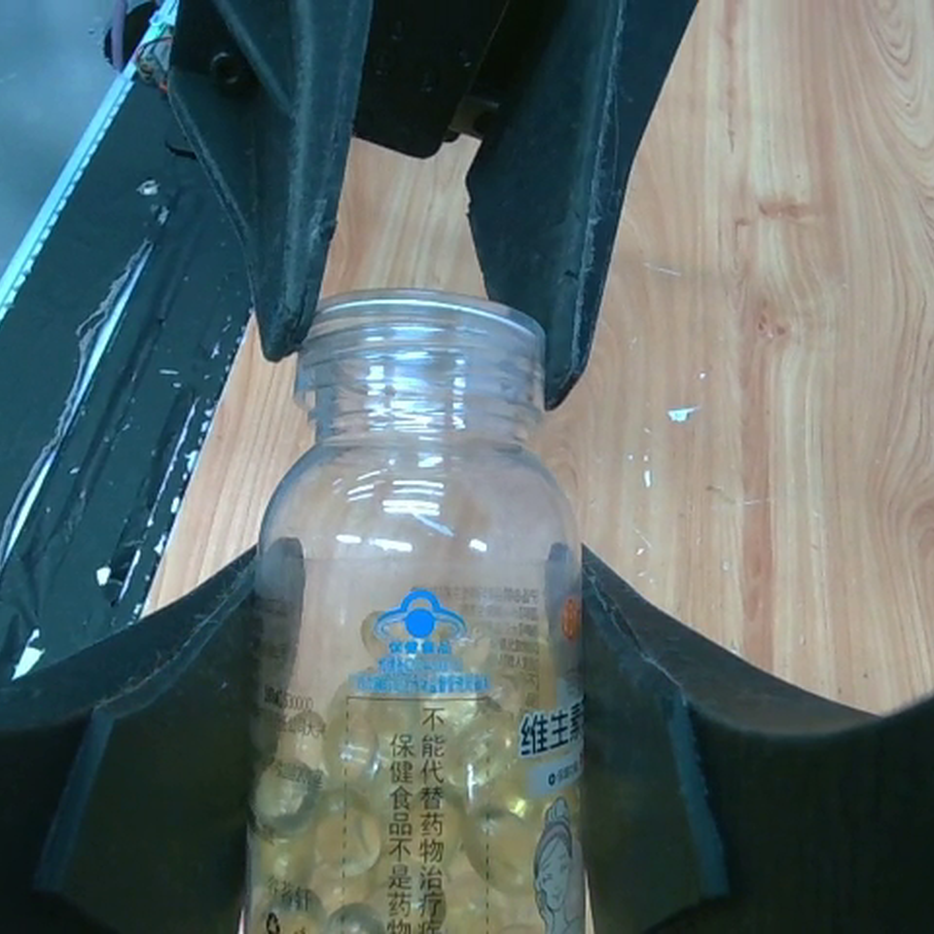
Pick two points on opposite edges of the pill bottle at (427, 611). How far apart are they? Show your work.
True size ≈ 4.4 cm
Opposite edges: (265, 611), (578, 611)
Size in pixels = 578 - 265 = 313 px
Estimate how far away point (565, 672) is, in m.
0.102
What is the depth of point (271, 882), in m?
0.096
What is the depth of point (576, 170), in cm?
13.0
